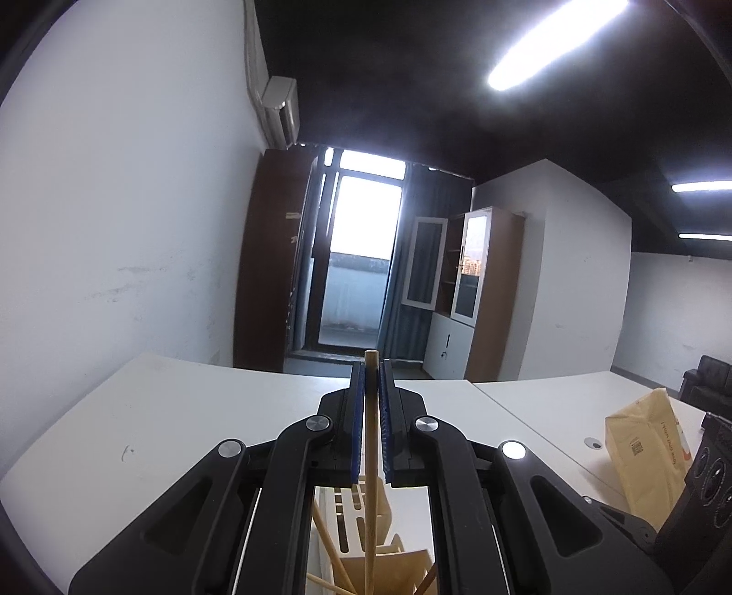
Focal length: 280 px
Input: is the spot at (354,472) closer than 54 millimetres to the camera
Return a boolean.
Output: False
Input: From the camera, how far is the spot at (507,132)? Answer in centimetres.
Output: Around 196.7 centimetres.
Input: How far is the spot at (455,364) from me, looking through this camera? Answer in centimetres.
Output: Around 235.6 centimetres.
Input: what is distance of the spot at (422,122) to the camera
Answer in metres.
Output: Around 2.185 metres.
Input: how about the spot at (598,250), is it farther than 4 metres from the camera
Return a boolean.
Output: False
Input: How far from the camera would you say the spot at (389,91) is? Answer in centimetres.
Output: Around 182.4 centimetres.
